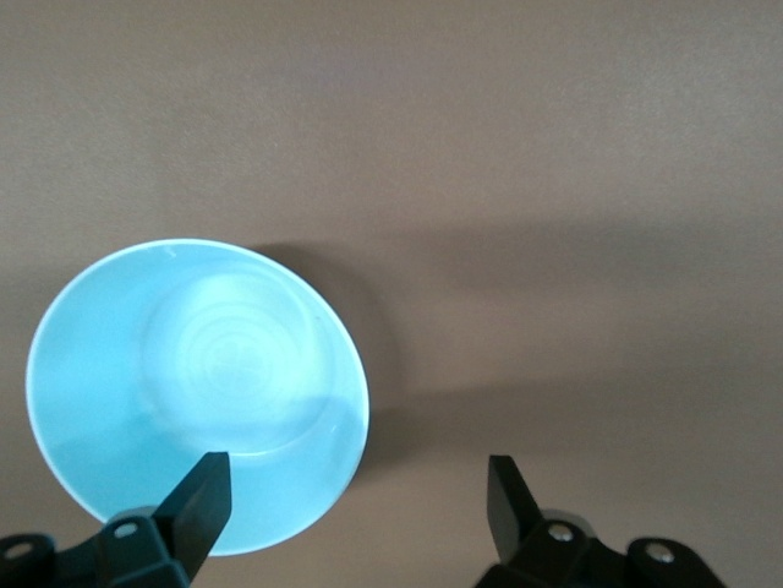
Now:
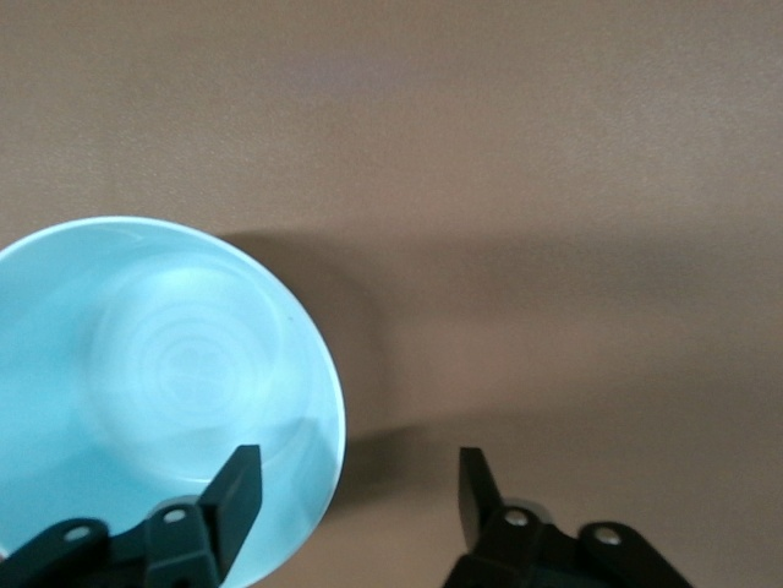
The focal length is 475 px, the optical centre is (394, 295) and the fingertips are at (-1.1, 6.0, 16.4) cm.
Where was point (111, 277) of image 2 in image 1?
[163, 285]
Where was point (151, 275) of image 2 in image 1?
[196, 280]
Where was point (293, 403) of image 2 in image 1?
[320, 387]
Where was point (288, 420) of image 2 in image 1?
[315, 401]
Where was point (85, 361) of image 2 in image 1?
[140, 357]
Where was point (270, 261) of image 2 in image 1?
[299, 266]
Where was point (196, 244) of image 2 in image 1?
[233, 255]
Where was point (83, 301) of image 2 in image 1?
[138, 308]
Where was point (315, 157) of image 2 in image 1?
[331, 164]
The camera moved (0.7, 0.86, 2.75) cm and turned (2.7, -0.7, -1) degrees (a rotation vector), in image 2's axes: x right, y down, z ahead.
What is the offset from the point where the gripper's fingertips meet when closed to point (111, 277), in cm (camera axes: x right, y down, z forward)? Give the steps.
Match in image 1: (163, 285)
Lens distortion: small
Without the rotation = (163, 285) rotated by (-2.7, 0.7, 1) degrees = (170, 303)
Disparity in x = 170 - 111 = 59 px
Pixels from centre = 170 - 394 = -224 px
Depth = (focal length * move right - pixels from centre * move ahead) / disparity = (475 * 0.7 - (-224) * 2.75) / 59 = (332.5 - (-616)) / 59 = 948.5 / 59 = 16.1 cm
Right of the camera = (x - centre x) * depth / focal length = (111 - 394) * 16.1 / 475 = -9.6 cm
Down from the camera = (y - centre y) * depth / focal length = (277 - 295) * 16.1 / 475 = -0.6 cm
Offset = (right, down, depth) - fingertips = (-9.6, -0.6, 16.1) - (-1.1, 6.0, 16.4) = (-8.5, -6.6, -0.3) cm
Would closing now pinch that exact spot? no
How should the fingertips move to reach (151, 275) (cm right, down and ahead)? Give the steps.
Match in image 1: (196, 280)
Lens distortion: small
Without the rotation = (196, 280) rotated by (-2.7, 0.7, 1) degrees = (203, 299)
Disparity in x = 203 - 151 = 52 px
Pixels from centre = 203 - 394 = -191 px
Depth = (focal length * move right - pixels from centre * move ahead) / disparity = (475 * 0.7 - (-191) * 2.75) / 52 = (332.5 - (-525.25)) / 52 = 857.75 / 52 = 16.5 cm
Right of the camera = (x - centre x) * depth / focal length = (151 - 394) * 16.5 / 475 = -8.4 cm
Down from the camera = (y - centre y) * depth / focal length = (275 - 295) * 16.5 / 475 = -0.7 cm
Offset = (right, down, depth) - fingertips = (-8.4, -0.7, 16.5) - (-1.1, 6.0, 16.4) = (-7.3, -6.7, 0.1) cm
Would closing now pinch that exact spot? no
